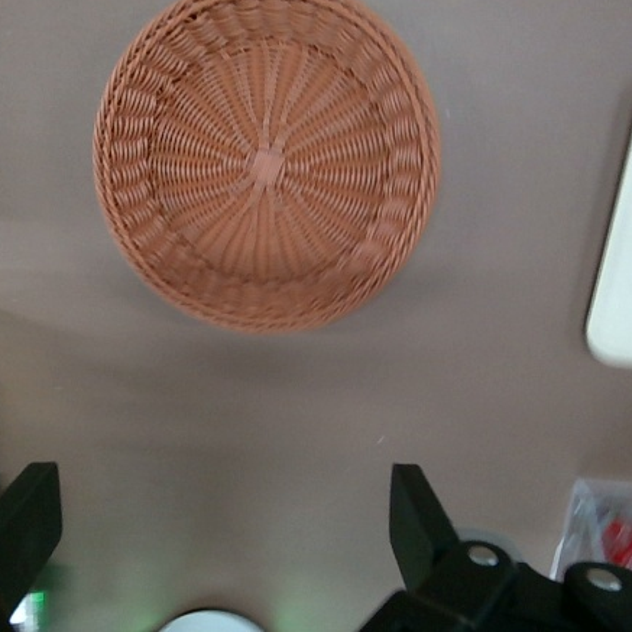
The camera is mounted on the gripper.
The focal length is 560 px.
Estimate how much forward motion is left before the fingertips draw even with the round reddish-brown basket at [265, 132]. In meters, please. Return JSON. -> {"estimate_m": 0.367}
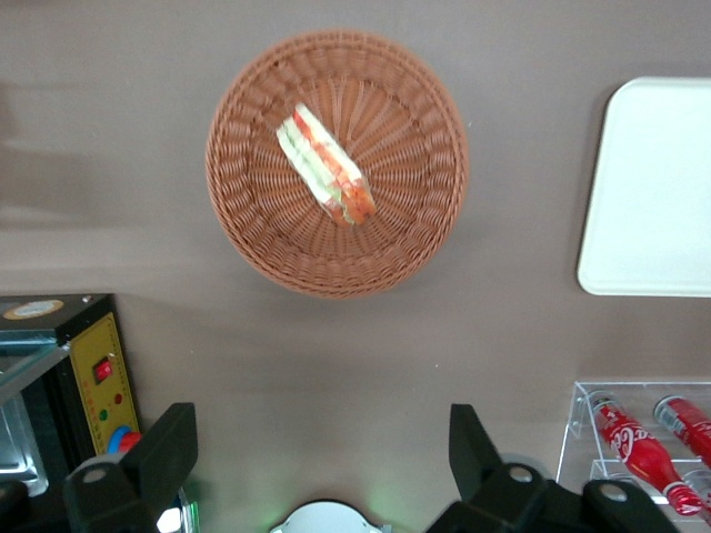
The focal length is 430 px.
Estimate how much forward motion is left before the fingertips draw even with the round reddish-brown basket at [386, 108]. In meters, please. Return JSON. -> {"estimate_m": 0.370}
